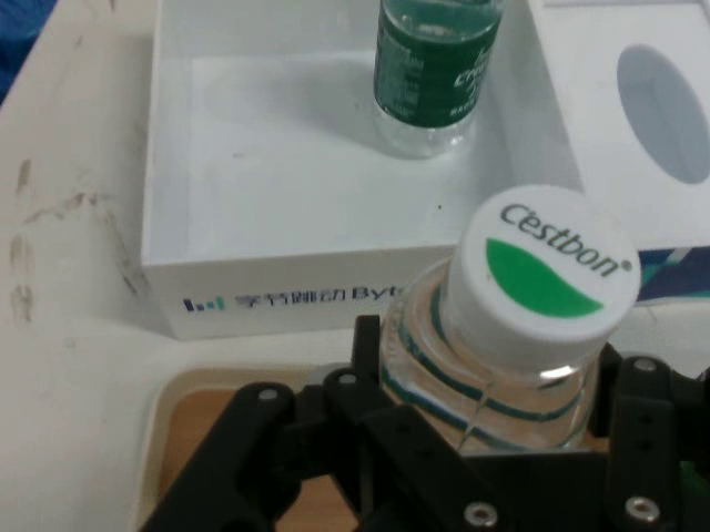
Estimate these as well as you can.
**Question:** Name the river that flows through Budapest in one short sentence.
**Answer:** The Danube flows through Budapest.

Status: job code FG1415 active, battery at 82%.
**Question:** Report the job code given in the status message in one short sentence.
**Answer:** The job code is FG1415.

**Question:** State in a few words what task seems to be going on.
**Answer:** Putting water bottles into a box.

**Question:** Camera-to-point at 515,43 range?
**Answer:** 36.9 centimetres.

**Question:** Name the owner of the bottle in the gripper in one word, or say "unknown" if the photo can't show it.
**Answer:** Unknown

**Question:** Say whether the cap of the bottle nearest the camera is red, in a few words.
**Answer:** No, it isn't red.

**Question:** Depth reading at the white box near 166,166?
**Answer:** 32.2 centimetres.

